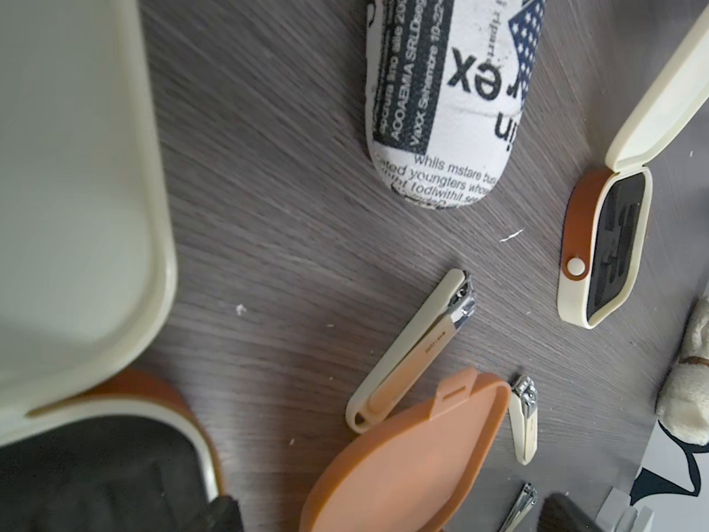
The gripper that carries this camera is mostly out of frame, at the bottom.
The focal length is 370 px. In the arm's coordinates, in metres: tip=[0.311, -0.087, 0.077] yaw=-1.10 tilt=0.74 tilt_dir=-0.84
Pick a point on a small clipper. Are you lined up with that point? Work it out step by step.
Small clipper: pixel (430, 331)
Where the gripper would land if lowered vertically: (274, 414)
Error right in the image ≈ 0.072 m
Error up in the image ≈ 0.018 m
Image right, in the arm's axes = (cos(yaw), sin(yaw)) = (cos(-1.10), sin(-1.10)) = (0.454, -0.891)
Image up, in the arm's axes = (-sin(yaw), cos(yaw)) = (0.891, 0.454)
Move = error right * image right + error up * image up = 0.072 * (0.454, -0.891) + 0.018 * (0.891, 0.454) = (0.049, -0.056) m
Goal = tip + move = (0.311, -0.087) + (0.049, -0.056) = (0.360, -0.143) m
Length of the move = sqrt(0.049^2 + (-0.056)^2) = 0.074 m
Lined up (within 0.02 m)? 0.074 >= 0.02, so no
